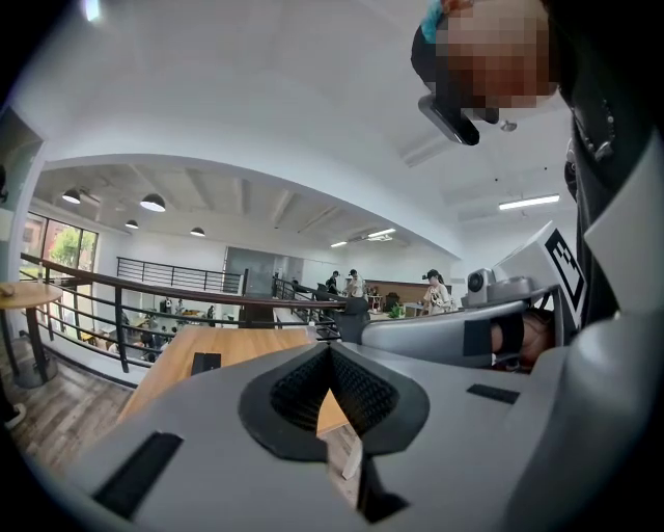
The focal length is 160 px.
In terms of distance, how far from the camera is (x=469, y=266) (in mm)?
3374

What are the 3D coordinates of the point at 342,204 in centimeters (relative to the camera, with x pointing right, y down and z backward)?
(14.0, -73.0, -174.1)

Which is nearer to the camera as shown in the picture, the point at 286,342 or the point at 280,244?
the point at 286,342

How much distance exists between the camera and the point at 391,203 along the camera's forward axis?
2079 millimetres

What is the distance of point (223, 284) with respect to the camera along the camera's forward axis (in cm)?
574.5

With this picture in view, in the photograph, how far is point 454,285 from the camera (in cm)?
365.3

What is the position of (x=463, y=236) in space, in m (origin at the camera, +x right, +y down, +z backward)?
(3.709, -0.861, -3.590)

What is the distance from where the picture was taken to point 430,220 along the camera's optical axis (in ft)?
8.643

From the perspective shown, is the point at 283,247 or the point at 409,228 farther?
the point at 283,247

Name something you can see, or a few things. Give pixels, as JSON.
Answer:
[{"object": "long wooden table", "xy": [198, 349]}, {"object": "black railing", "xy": [125, 302]}]

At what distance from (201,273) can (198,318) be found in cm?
580.9

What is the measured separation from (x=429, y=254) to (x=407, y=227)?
298.9 centimetres

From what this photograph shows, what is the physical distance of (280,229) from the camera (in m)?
6.611

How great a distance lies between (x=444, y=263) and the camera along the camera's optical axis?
4041 mm

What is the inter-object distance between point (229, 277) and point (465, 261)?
325.93 inches

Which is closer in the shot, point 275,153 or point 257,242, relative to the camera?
point 275,153

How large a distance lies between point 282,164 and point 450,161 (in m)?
2.845

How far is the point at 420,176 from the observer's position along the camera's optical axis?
2.622 meters
